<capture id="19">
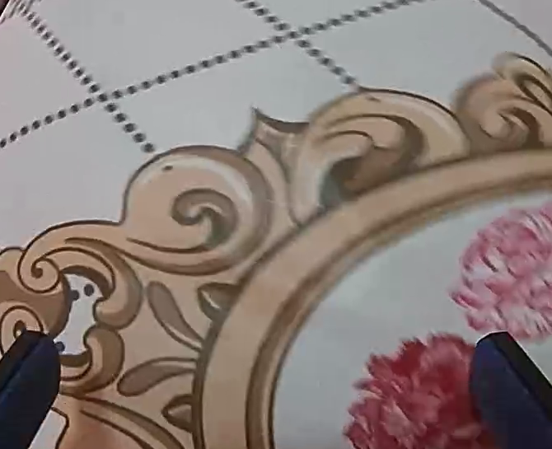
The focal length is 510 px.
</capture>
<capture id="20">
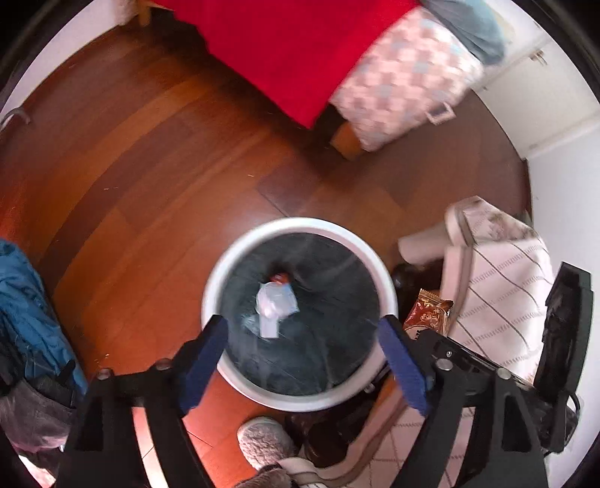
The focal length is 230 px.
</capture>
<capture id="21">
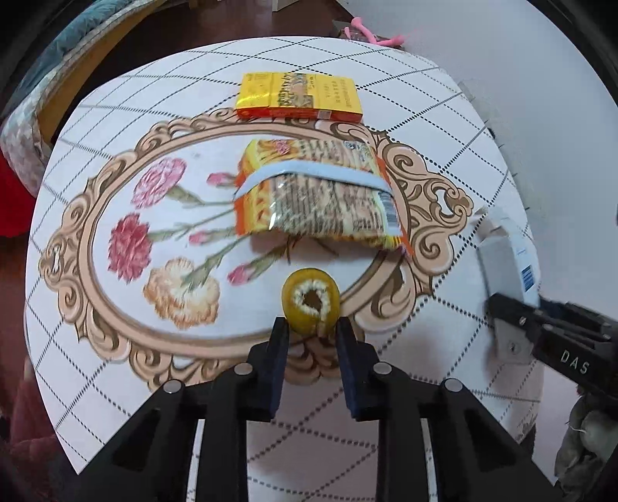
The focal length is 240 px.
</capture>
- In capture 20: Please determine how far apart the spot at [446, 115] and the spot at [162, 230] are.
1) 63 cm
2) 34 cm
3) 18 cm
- 1
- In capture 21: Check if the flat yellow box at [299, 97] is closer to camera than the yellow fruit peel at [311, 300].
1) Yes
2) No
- 2
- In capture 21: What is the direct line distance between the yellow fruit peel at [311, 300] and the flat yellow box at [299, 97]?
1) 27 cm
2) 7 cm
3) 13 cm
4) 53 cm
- 3
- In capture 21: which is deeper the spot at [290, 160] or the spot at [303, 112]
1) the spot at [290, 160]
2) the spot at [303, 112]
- 2
